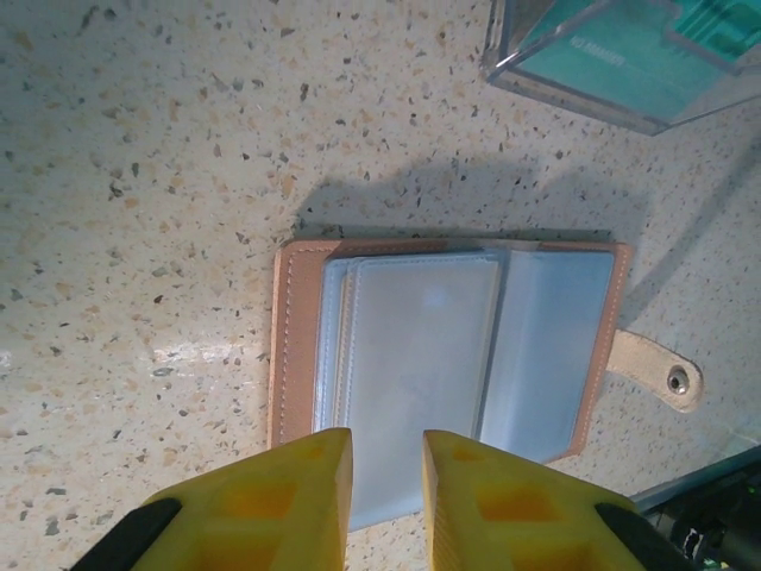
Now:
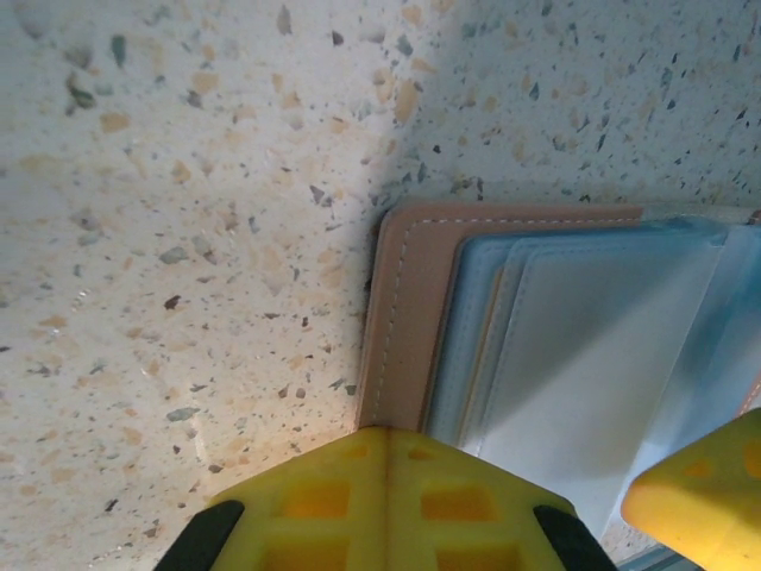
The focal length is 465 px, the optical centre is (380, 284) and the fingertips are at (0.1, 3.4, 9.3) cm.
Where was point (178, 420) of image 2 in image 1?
[160, 376]
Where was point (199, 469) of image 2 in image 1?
[172, 412]
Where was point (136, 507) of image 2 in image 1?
[132, 437]
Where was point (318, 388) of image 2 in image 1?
[248, 358]
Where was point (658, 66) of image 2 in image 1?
[446, 157]
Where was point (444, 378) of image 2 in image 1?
[322, 353]
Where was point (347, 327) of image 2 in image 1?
[265, 317]
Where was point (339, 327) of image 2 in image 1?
[259, 317]
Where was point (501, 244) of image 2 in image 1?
[344, 262]
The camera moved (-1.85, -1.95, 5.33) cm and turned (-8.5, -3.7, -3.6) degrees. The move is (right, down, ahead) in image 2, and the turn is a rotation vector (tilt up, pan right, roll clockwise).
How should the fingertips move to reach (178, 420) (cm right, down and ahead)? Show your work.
In image 1: (160, 376)
Lens distortion: small
Corrected for the turn = (160, 376) rotated by (8.5, 3.7, 3.6) degrees = (196, 292)
Parallax in y = 292 - 420 = -128 px
Pixels from centre = 292 - 284 = 8 px
Depth = (focal length * move down - pixels from centre * move ahead) / parallax = (465 * (-1.95) - 8 * 5.33) / (-128) = (-906.75 - 42.64) / (-128) = -949.39 / (-128) = 7.4 cm
Right of the camera = (x - centre x) * depth / focal length = (178 - 380) * 7.4 / 465 = -3.2 cm
Down from the camera = (y - centre y) * depth / focal length = (420 - 284) * 7.4 / 465 = 2.2 cm
From the fingertips = (right, down, depth) - fingertips = (-3.2, 2.2, 7.4) - (0.1, 3.4, 9.3) = (-3.3, -1.2, -1.9) cm
Between the fingers? no
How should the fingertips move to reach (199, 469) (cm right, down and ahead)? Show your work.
In image 1: (172, 412)
Lens distortion: small
Corrected for the turn = (172, 412) rotated by (8.5, 3.7, 3.6) degrees = (207, 326)
Parallax in y = 326 - 469 = -143 px
Pixels from centre = 326 - 284 = 42 px
Depth = (focal length * move down - pixels from centre * move ahead) / parallax = (465 * (-1.95) - 42 * 5.33) / (-143) = (-906.75 - 223.86) / (-143) = -1130.61 / (-143) = 7.9 cm
Right of the camera = (x - centre x) * depth / focal length = (199 - 380) * 7.9 / 465 = -3.1 cm
Down from the camera = (y - centre y) * depth / focal length = (469 - 284) * 7.9 / 465 = 3.1 cm
From the fingertips = (right, down, depth) - fingertips = (-3.1, 3.1, 7.9) - (0.1, 3.4, 9.3) = (-3.2, -0.3, -1.4) cm
Between the fingers? maybe
